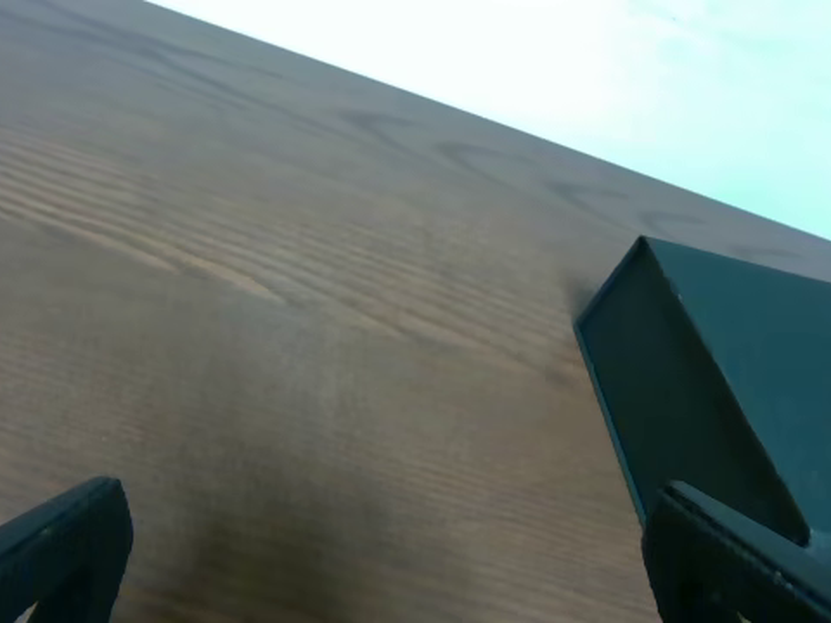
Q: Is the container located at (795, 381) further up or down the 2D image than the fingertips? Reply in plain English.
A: The container located at (795, 381) is further up in the 2D image.
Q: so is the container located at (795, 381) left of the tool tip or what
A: nope
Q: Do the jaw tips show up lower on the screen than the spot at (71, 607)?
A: Nope.
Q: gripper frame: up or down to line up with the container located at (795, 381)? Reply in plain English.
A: It's down.
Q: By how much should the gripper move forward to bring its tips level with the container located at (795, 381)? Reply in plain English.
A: 158 millimeters in the pointing direction.
